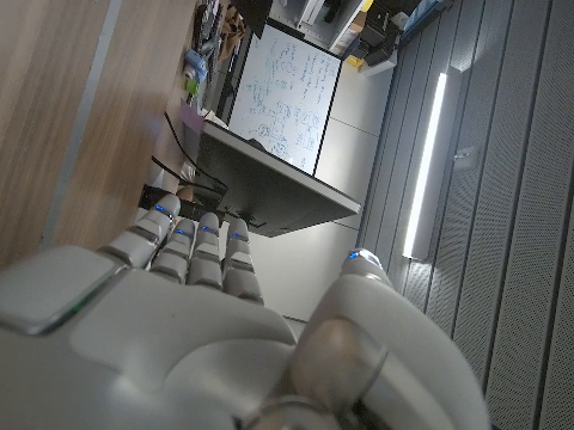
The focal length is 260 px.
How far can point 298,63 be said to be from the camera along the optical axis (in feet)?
7.289

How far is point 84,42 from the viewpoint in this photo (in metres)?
0.193

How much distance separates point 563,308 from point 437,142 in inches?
44.16

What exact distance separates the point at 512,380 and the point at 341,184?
1772 millimetres

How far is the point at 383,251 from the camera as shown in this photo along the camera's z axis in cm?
223.1

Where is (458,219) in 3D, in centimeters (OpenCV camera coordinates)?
(101.8, 2.6, 170.9)

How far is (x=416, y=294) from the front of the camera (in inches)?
71.44

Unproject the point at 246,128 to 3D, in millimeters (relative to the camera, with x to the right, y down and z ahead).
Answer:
(-320, -621, 2048)

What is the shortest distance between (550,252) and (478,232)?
0.330 metres

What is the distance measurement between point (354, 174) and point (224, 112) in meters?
1.390

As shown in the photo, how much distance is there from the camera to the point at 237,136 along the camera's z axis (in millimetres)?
516

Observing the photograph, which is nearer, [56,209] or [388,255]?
[56,209]

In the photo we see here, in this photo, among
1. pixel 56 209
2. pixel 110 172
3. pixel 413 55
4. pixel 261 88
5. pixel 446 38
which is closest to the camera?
pixel 56 209

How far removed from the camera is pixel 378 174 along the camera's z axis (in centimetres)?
264.3

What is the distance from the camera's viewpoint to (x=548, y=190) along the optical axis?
1338 millimetres

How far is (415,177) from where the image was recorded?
7.162 feet

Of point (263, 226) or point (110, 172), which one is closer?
point (110, 172)

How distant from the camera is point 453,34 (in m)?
2.266

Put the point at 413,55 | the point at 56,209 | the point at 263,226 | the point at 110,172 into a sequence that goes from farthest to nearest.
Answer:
the point at 413,55 > the point at 263,226 > the point at 110,172 > the point at 56,209

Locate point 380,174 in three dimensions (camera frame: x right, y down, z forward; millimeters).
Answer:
(867, -346, 2608)

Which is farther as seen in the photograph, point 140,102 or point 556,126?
point 556,126

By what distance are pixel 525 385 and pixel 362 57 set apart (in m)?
2.509

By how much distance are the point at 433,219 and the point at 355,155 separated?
108.1 centimetres
